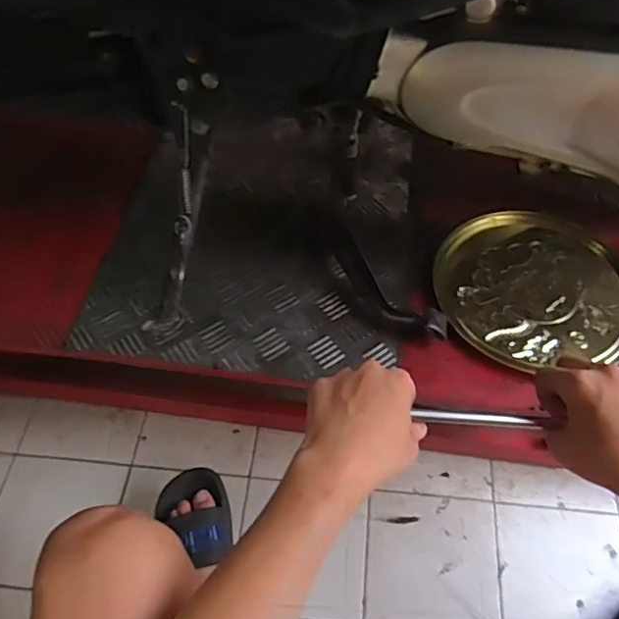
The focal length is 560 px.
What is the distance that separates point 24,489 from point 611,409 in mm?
878

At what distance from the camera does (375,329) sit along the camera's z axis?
0.70m

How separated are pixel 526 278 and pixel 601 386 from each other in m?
0.34

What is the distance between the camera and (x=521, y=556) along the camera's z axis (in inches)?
33.12

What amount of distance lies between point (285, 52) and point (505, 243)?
431 mm

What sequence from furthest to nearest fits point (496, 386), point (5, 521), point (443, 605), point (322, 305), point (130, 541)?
point (5, 521) → point (443, 605) → point (322, 305) → point (496, 386) → point (130, 541)

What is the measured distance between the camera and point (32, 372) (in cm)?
101.9

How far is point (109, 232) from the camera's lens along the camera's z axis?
0.78 m

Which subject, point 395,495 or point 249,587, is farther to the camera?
point 395,495

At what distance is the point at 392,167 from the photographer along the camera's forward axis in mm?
895

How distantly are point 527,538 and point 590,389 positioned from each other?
1.770 ft

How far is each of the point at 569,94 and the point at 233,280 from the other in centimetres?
43.6

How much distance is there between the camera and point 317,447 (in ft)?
1.19

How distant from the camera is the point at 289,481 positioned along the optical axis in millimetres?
347

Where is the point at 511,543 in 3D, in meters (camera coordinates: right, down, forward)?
(0.313, 0.363, 0.852)

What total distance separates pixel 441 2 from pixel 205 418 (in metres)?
0.77

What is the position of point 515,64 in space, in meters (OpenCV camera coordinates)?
(0.178, -0.211, 0.486)

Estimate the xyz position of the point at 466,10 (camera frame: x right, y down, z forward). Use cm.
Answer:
(13.2, -25.0, 47.4)

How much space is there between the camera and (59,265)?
761mm

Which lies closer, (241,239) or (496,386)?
(496,386)

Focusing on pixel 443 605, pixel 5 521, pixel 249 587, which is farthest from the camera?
pixel 5 521

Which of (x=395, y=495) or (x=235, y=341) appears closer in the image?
(x=235, y=341)

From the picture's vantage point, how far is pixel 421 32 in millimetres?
488
